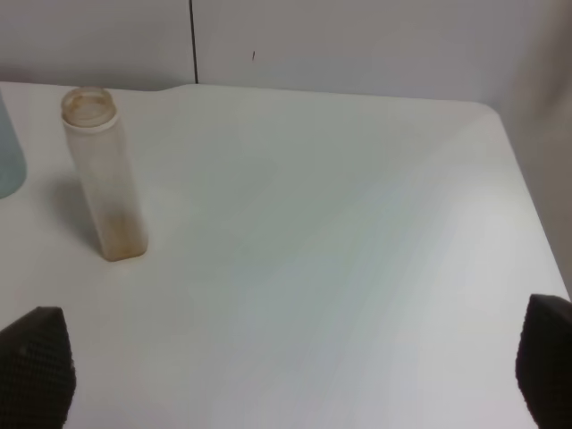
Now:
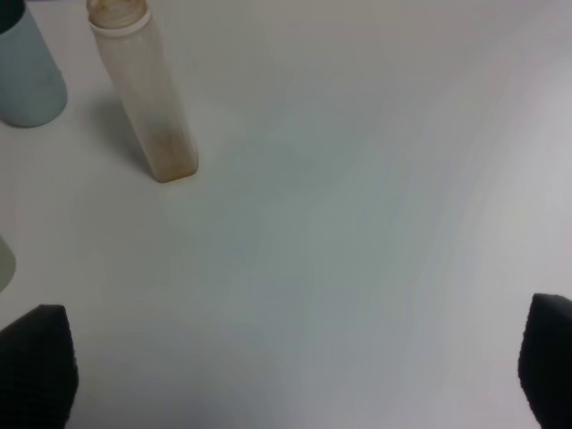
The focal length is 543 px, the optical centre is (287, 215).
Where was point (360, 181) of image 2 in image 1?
[295, 270]
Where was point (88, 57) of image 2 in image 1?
[49, 139]
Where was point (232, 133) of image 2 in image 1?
[182, 219]
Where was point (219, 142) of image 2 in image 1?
[168, 226]
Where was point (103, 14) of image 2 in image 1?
[75, 114]
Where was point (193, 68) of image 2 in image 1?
[149, 157]
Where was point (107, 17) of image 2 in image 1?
[79, 117]
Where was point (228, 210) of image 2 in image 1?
[172, 290]
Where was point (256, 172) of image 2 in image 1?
[201, 256]
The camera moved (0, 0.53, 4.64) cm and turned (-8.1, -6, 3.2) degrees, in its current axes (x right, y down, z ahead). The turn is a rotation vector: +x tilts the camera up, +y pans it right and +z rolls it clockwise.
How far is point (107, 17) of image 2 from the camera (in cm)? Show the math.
Match in image 1: (79, 117)
Lens distortion: small
With the camera's turn undone = (79, 117) rotated by (8.1, 6, -3.2) degrees = (129, 50)
Shift in y = 50 − 17 = 33 px
Pixels from centre = 50 − 215 = -165 px
Depth = (focal length × move down − pixels from centre × move ahead) / shift = (543 × 0.53 − (-165) × 4.64) / 33 = (287.79 − (-765.6)) / 33 = 1053.39 / 33 = 31.9 cm
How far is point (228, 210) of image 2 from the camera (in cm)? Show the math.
Match in image 1: (172, 290)
Lens distortion: small
With the camera's turn undone = (172, 290) rotated by (8.1, 6, -3.2) degrees = (233, 217)
Shift in y = 217 − 210 = 7 px, too small to triangulate
Estimated depth ≈ 41.0 cm
